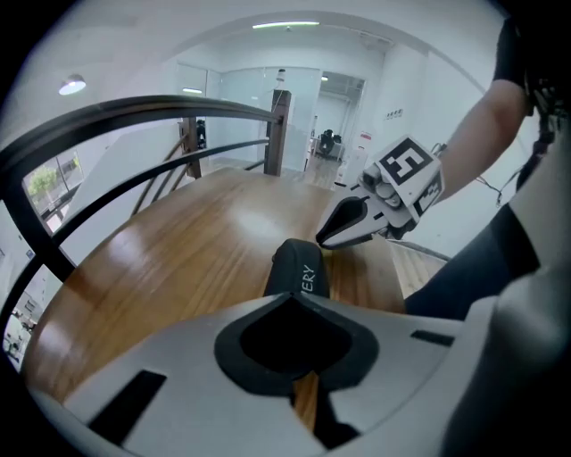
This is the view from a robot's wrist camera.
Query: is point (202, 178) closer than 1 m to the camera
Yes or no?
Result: yes
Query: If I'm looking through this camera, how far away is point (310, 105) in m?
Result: 2.35
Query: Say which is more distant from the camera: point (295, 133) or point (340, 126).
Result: point (340, 126)
